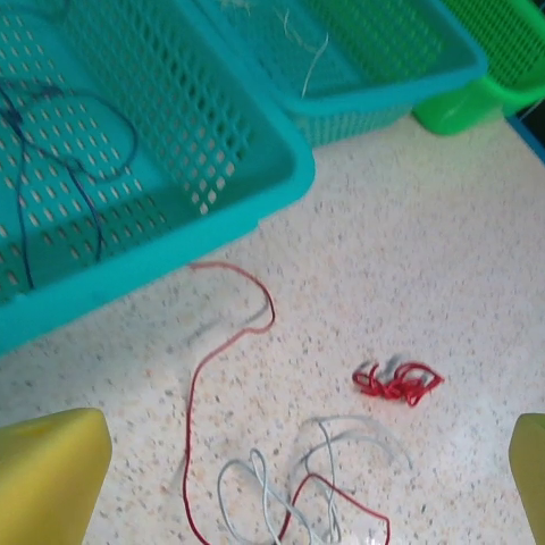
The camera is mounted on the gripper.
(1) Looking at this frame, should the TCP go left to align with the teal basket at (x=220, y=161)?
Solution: yes
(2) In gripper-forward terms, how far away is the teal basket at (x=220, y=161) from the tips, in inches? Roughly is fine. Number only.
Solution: 9
